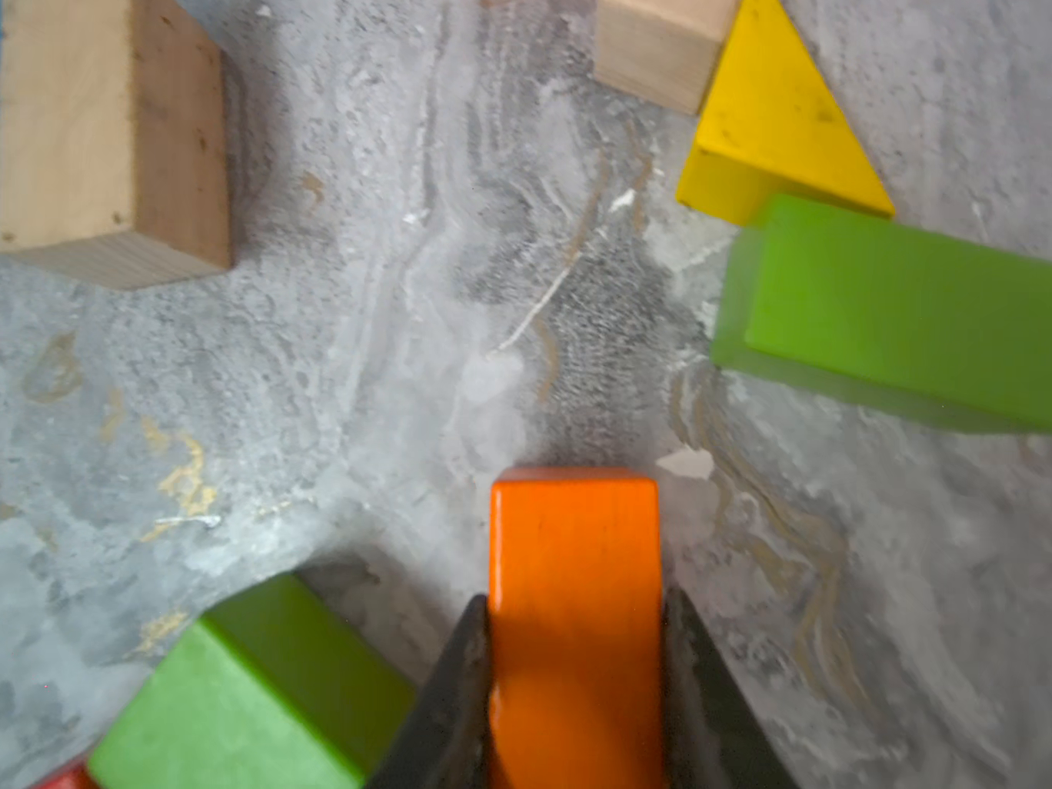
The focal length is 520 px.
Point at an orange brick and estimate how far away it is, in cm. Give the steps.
Position in the image: (577, 538)
Opposite edges: (490, 632), (660, 632)
Size in pixels = 660 − 490 = 170 px
Real size ≈ 2.7 cm
Depth = focal length × real size ÷ size in pixels = 520 × 2.7 ÷ 170 = 8.3 cm
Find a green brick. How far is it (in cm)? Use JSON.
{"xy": [905, 321], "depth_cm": 9.5}
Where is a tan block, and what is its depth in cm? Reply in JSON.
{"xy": [111, 176], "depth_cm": 10.3}
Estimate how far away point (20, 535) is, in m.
0.12
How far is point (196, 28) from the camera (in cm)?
13.1
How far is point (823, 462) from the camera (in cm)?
11.9
